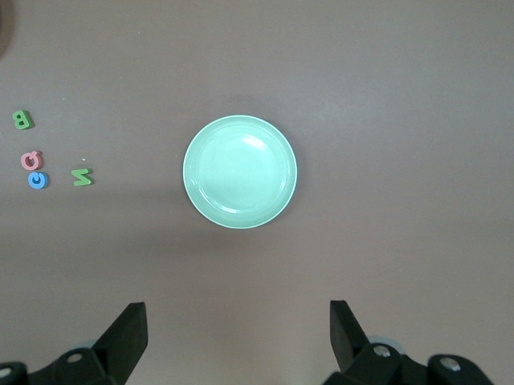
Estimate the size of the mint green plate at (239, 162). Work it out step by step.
True size ≈ 19.7 cm
Edges: (240, 115), (240, 228)
Size in pixels = 228 - 115 = 113 px
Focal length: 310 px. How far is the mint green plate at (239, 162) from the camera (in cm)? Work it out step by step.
Depth = focal length × true size / size in pixels = 310 × 19.7 / 113 = 54.0 cm
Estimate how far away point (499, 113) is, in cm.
53.6
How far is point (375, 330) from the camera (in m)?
0.606
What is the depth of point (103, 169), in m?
0.570
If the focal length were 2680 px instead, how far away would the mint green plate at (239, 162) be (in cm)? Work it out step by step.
Depth = focal length × true size / size in pixels = 2680 × 19.7 / 113 = 467.2 cm
